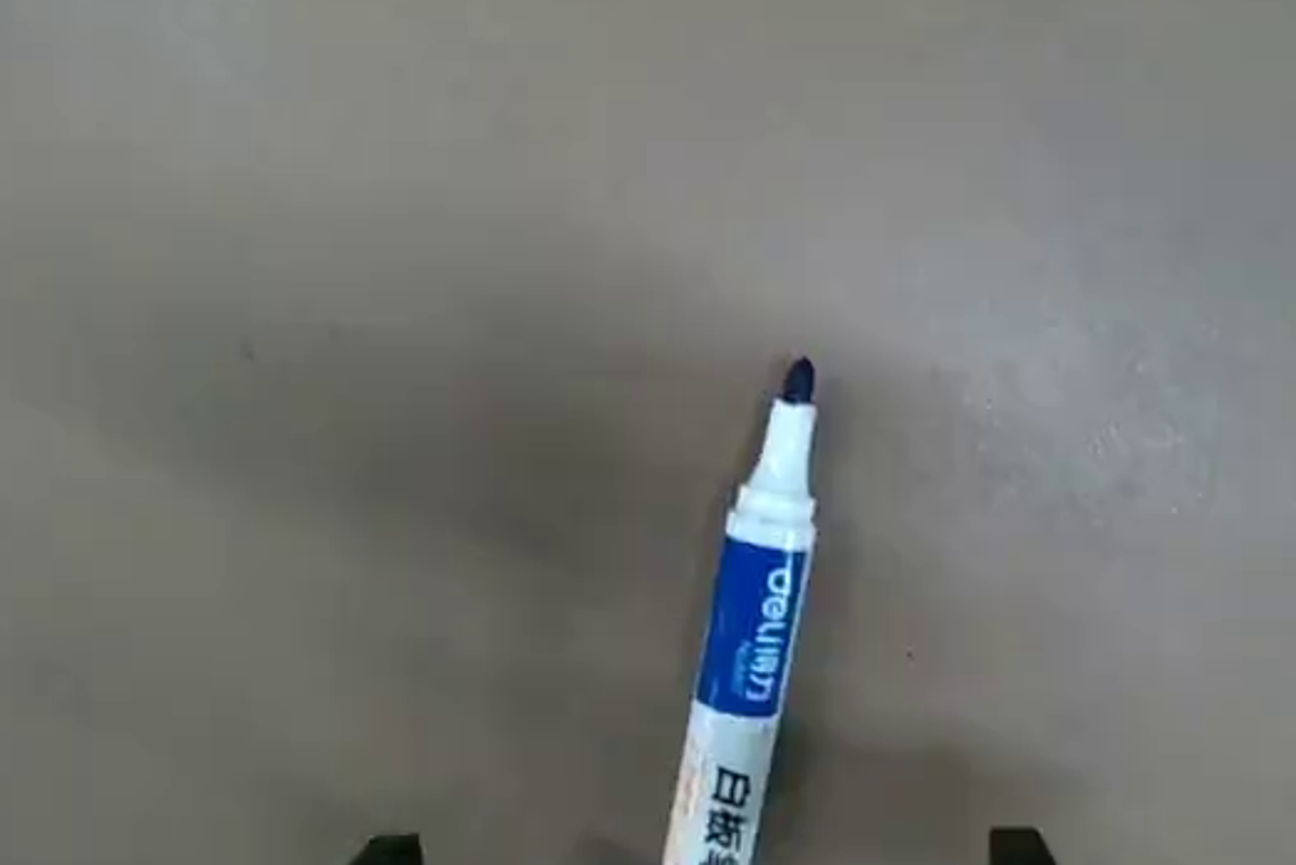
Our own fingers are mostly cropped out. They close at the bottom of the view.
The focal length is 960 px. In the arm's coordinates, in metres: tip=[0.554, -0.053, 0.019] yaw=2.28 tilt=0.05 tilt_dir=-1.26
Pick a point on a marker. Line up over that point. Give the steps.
Marker: pixel (729, 734)
Going straight down, the gripper lands at: (718, 827)
Error right in the image: about 0.003 m
Error up in the image: about 0.016 m
Image right, in the arm's axes = (cos(yaw), sin(yaw)) = (cos(2.28), sin(2.28)) = (-0.651, 0.759)
Image up, in the arm's axes = (-sin(yaw), cos(yaw)) = (-0.759, -0.651)
Move = error right * image right + error up * image up = 0.003 * (-0.651, 0.759) + 0.016 * (-0.759, -0.651) = (-0.014, -0.008) m
New position = tip + move = (0.554, -0.053) + (-0.014, -0.008) = (0.540, -0.061) m
Length of the move = sqrt((-0.014)^2 + (-0.008)^2) = 0.016 m
Already lined up (within 0.02 m)? 0.016 < 0.02, so yes
